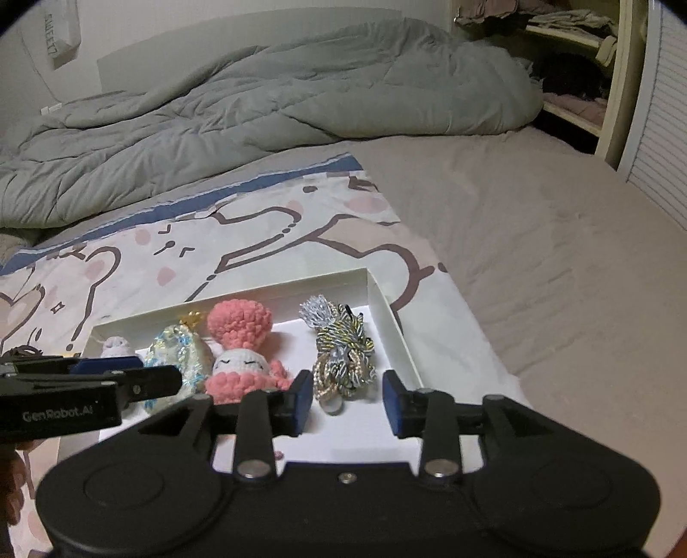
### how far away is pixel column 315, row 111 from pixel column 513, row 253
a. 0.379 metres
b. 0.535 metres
b. 0.535 metres

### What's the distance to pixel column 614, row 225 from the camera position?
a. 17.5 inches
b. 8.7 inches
a. 17.5 inches

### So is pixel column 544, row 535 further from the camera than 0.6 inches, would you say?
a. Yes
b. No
a. Yes

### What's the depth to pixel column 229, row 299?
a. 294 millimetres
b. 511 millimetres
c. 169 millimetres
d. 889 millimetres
a. 294 millimetres

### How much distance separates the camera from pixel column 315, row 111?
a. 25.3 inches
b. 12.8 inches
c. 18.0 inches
a. 25.3 inches

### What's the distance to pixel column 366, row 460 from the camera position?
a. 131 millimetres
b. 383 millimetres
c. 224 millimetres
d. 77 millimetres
c. 224 millimetres

